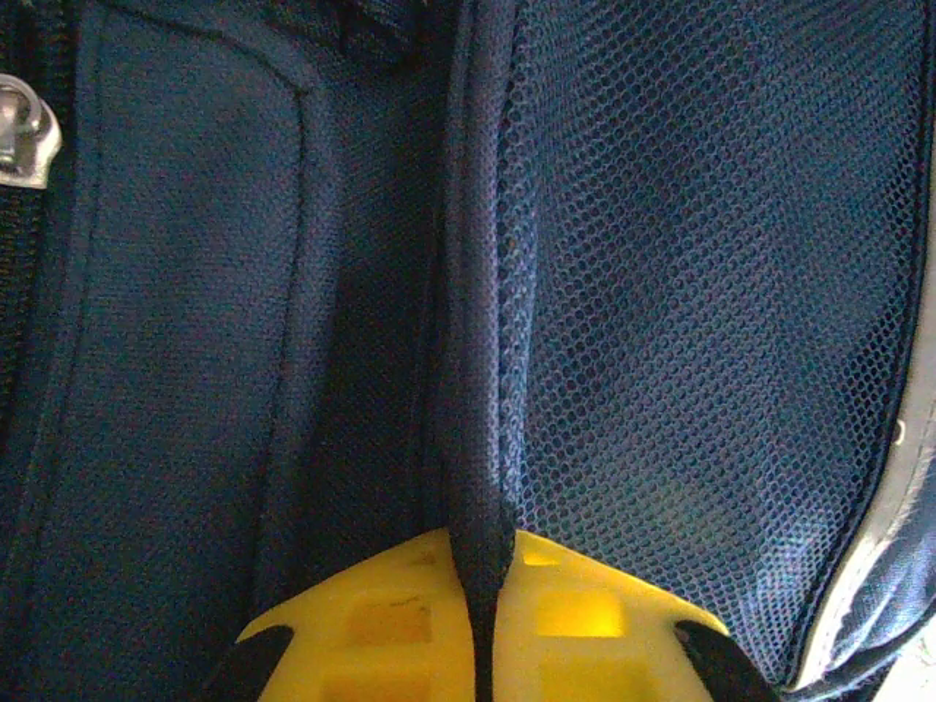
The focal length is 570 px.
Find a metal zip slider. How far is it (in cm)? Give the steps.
Pixel: (31, 135)
Opposite edges: (31, 88), (31, 187)
Size in the image = 187 − 88 = 99 px
Actual size ≈ 1.7 cm
Distance from the camera = focal length × actual size ÷ size in the image = 570 × 1.7 ÷ 99 = 9.8 cm
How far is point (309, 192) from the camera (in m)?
0.11
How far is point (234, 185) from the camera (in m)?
0.11
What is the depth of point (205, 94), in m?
0.11
